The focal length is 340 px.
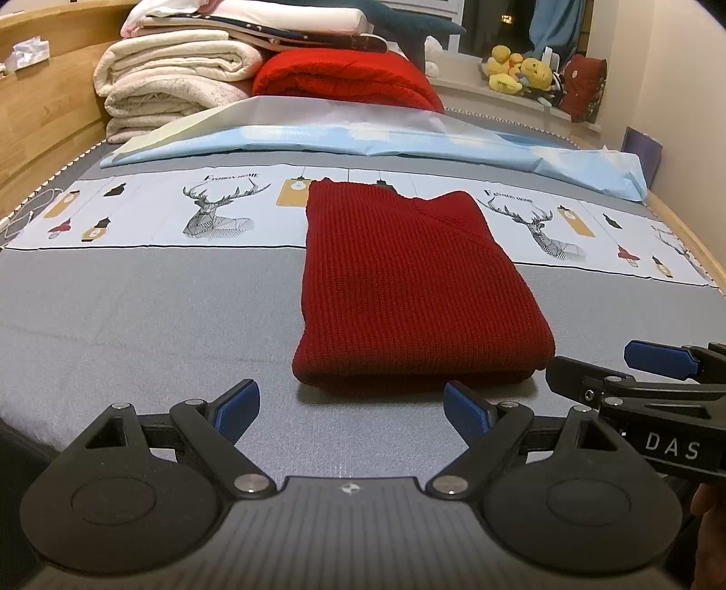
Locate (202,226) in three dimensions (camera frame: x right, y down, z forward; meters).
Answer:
(-0.251, -0.127, 0.508)

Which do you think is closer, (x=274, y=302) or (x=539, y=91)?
(x=274, y=302)

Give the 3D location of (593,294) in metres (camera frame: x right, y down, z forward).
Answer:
(0.389, -0.014, 0.449)

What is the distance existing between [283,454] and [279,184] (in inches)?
20.46

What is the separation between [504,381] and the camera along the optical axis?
1.056 ft

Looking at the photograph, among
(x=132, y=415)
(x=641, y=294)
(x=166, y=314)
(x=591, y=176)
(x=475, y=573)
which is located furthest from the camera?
(x=591, y=176)

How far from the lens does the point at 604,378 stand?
11.3cm

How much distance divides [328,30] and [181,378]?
1002 mm

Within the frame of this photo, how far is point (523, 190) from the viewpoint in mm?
711

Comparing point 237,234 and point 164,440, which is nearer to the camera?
point 164,440

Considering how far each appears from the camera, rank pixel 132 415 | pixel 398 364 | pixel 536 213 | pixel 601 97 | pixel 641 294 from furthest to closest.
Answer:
pixel 601 97 → pixel 536 213 → pixel 641 294 → pixel 398 364 → pixel 132 415

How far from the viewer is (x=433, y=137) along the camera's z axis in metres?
0.867

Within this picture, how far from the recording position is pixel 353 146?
0.789 m

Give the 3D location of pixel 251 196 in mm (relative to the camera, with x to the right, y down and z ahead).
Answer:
(-191, -199, 587)

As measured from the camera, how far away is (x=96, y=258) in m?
0.435

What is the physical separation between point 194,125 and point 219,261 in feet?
1.890

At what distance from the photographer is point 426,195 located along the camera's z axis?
24.84 inches

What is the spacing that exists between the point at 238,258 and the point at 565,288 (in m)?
0.491

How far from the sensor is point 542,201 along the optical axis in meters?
0.682

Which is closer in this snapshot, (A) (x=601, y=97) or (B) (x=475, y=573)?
(B) (x=475, y=573)

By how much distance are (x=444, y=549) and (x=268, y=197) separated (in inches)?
24.17

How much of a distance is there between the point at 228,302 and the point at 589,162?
1.140 metres

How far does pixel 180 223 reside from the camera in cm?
51.4
